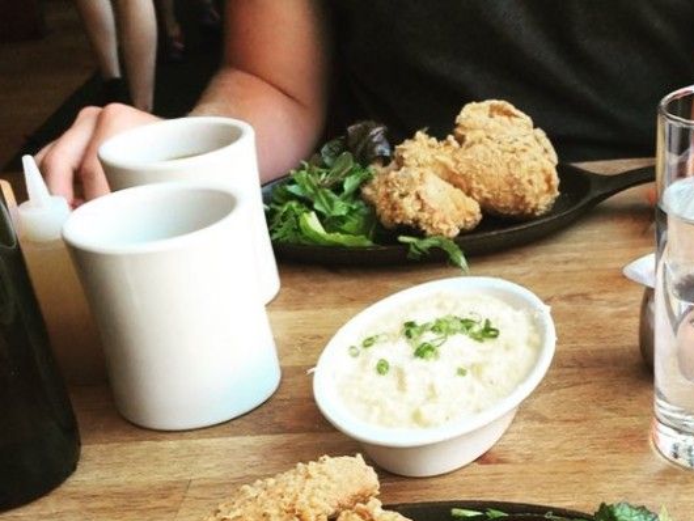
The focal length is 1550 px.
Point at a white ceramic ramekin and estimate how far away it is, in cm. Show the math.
Pixel: (455, 432)
Opposite edges: (347, 435), (551, 317)
Size in the image = √((551 − 347)² + (435 − 317)²) = 236 px
Actual size ≈ 10.2 cm
Depth = focal length × actual size ÷ size in the image = 1550 × 10.2 ÷ 236 = 67.0 cm
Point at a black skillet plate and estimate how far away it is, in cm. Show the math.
Pixel: (486, 231)
Opposite edges: (282, 258), (651, 179)
Size in the image = √((651 − 282)² + (258 − 179)²) = 377 px
Actual size ≈ 21.1 cm
Depth = focal length × actual size ÷ size in the image = 1550 × 21.1 ÷ 377 = 86.8 cm
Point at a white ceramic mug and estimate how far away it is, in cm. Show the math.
Pixel: (176, 303)
Opposite edges: (136, 190), (218, 423)
Size in the image = √((218 − 136)² + (423 − 190)²) = 247 px
Actual size ≈ 11.2 cm
Depth = focal length × actual size ÷ size in the image = 1550 × 11.2 ÷ 247 = 70.3 cm
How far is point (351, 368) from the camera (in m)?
0.701
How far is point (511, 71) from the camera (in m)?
1.043
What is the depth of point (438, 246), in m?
0.846
